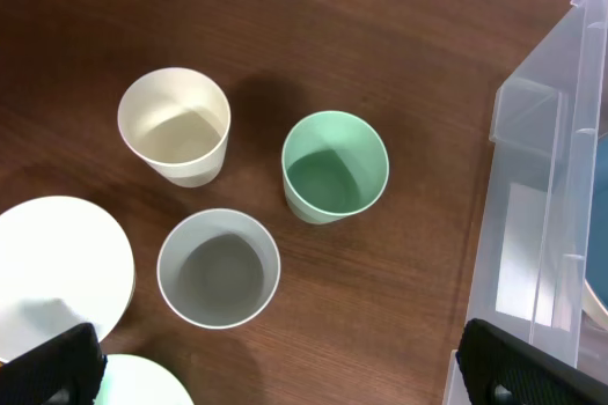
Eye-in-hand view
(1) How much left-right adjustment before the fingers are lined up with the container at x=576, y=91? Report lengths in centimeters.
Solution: right by 18.7 cm
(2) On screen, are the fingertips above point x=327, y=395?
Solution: yes
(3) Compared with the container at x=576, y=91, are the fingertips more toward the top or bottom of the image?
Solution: bottom
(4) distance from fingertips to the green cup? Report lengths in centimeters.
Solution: 25.5 cm
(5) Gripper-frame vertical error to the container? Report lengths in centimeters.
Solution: up by 3.5 cm
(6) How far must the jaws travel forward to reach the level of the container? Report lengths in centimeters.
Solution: 17.8 cm
